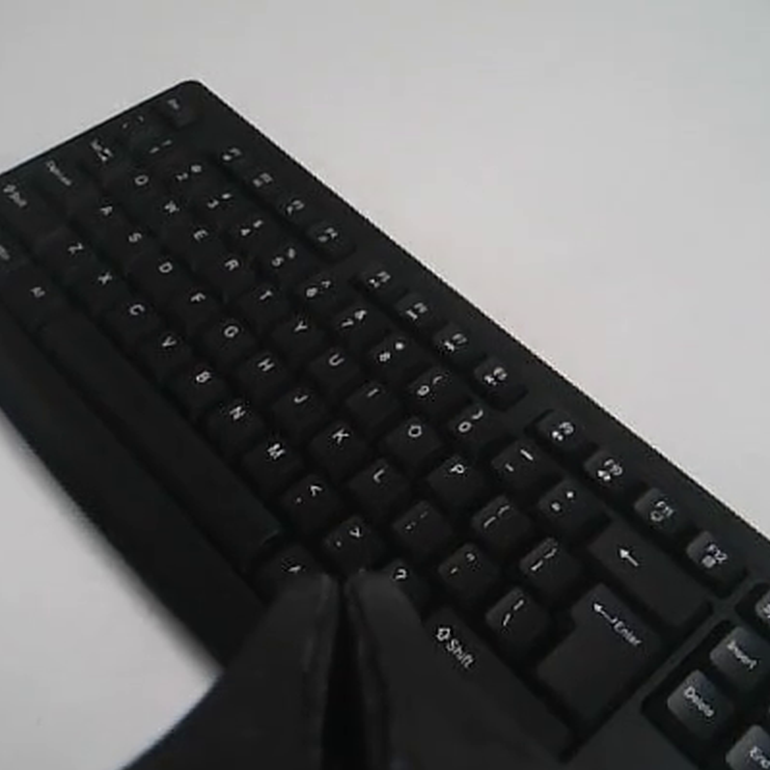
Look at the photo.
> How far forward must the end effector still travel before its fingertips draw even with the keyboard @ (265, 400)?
0.191m
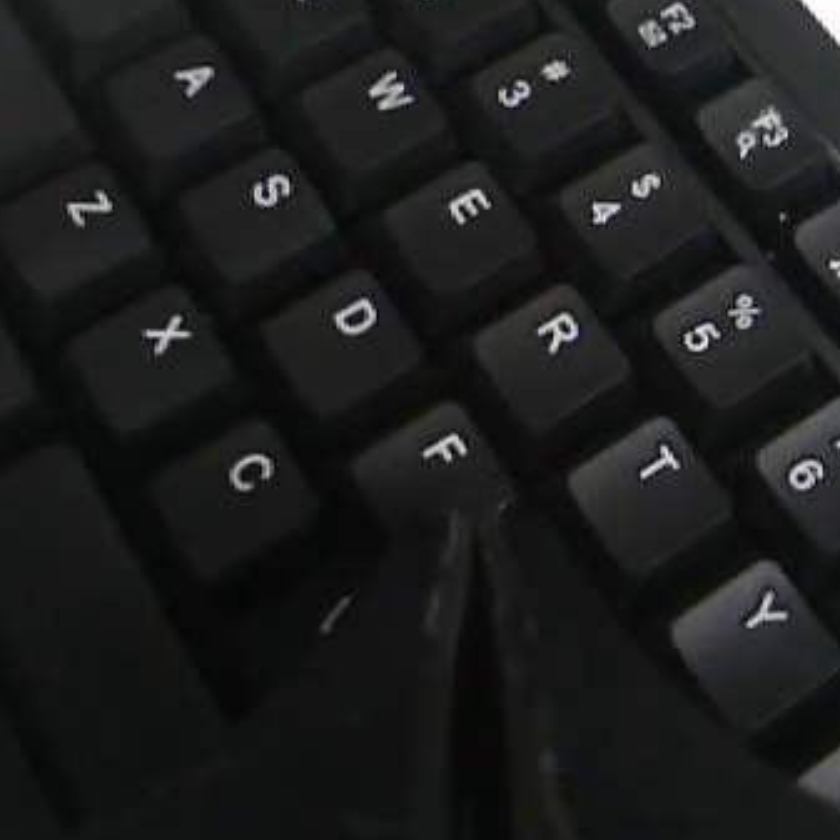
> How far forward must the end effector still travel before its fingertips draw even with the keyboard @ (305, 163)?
0.046m
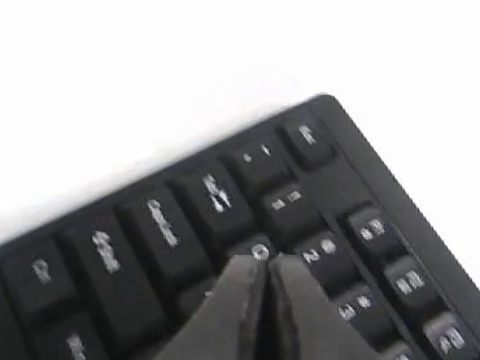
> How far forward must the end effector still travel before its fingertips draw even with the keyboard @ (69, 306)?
0.058m
